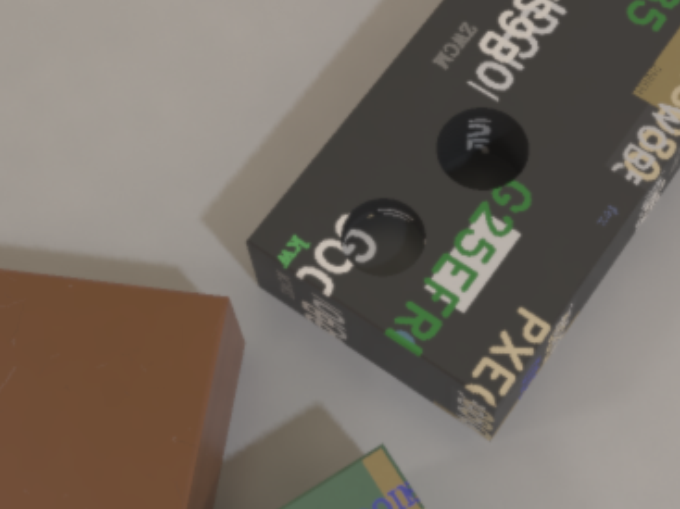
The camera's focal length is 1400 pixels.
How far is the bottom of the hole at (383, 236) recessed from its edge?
0.7 cm.

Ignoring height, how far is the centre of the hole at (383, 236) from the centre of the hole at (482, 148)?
2.6 cm.

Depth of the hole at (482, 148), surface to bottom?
1.9 cm.

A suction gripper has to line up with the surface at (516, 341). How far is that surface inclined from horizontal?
0°.

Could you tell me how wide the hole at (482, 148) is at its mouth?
1.8 cm.

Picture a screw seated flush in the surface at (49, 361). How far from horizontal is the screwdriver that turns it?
90°.

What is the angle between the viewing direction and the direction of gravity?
23°.

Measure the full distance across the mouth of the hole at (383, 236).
1.6 cm.

